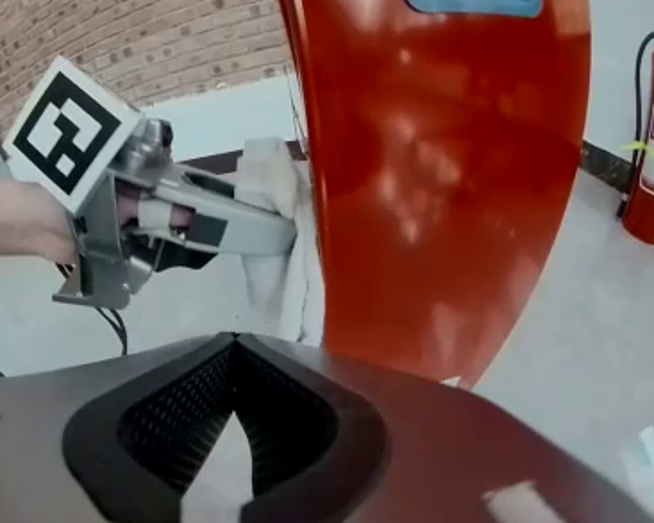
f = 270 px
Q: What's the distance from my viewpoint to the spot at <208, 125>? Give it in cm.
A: The camera is 91.8 cm from the spot at <208, 125>.
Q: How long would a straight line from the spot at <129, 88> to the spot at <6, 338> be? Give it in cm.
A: About 103.9 cm apart.
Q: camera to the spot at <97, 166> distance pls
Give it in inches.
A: 3.7 in, roughly.
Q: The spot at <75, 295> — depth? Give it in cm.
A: 13.8 cm from the camera.
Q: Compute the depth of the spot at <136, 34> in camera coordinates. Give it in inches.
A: 25.0 in or so.
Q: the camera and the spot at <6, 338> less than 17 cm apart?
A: No
